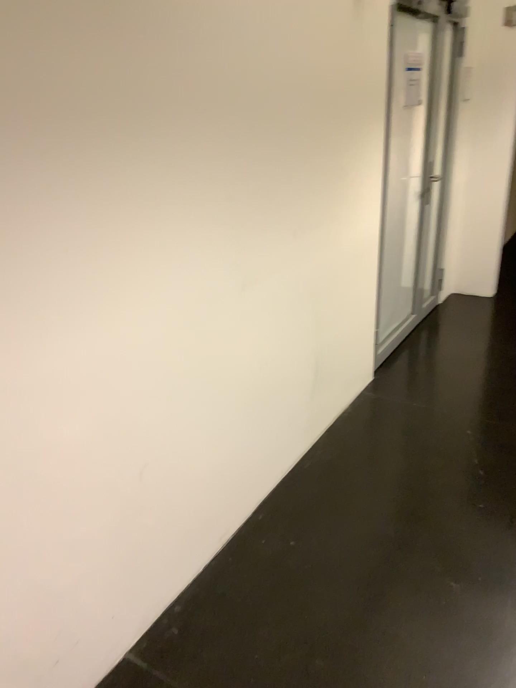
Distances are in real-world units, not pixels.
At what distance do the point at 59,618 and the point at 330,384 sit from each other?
1779 millimetres

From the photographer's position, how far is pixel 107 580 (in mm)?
1637

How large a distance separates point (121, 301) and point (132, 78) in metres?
0.55

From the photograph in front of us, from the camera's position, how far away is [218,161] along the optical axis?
1781mm

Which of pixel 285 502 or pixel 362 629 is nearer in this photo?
pixel 362 629

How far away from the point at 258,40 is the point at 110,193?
85 centimetres

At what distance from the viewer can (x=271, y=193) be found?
2102 mm

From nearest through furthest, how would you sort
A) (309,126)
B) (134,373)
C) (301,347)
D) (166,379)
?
(134,373) → (166,379) → (309,126) → (301,347)

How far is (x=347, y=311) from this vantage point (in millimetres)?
2973

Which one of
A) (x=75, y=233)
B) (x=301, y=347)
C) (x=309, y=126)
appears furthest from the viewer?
(x=301, y=347)

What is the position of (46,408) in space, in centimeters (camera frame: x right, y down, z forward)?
(-49, 17, 134)

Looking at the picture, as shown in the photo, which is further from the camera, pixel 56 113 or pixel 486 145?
pixel 486 145

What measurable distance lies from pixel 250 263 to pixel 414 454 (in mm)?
1291

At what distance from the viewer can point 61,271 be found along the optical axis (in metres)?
1.32

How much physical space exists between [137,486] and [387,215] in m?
2.41

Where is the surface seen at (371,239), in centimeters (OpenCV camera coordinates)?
(62, -53, 312)

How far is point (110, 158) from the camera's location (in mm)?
1387

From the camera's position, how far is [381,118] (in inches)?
119

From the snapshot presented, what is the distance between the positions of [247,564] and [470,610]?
766mm

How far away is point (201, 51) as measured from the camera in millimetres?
1620

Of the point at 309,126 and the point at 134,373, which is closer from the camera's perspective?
the point at 134,373

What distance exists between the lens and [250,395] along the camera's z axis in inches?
87.2

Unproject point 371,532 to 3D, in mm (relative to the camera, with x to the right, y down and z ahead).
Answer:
(442, 758, 2219)
